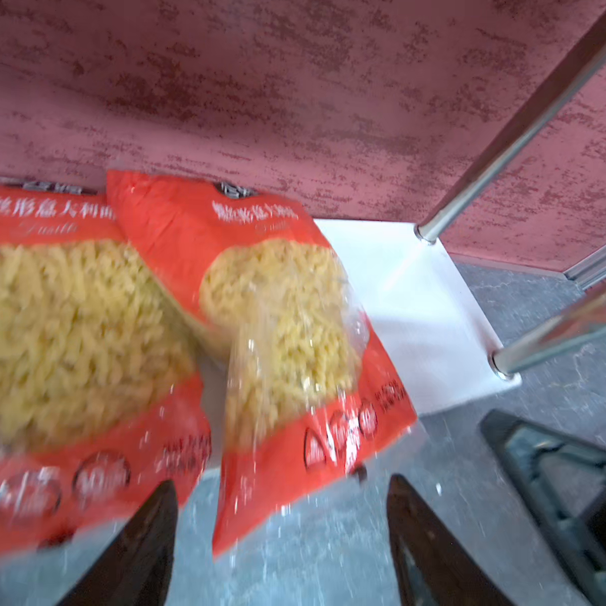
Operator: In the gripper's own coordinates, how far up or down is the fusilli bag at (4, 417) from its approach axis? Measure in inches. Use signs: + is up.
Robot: -0.8
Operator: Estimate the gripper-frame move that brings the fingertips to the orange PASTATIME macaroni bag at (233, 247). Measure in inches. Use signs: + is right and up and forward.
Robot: -1.0, 1.0, 5.1
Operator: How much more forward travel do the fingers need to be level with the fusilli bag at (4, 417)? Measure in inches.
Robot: 2.0
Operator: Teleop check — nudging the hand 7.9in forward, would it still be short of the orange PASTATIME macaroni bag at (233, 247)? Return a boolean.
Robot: False
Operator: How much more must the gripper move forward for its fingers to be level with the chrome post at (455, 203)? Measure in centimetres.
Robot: 30.7
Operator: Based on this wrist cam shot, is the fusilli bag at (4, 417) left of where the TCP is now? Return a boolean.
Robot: True
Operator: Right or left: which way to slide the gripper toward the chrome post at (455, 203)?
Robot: right
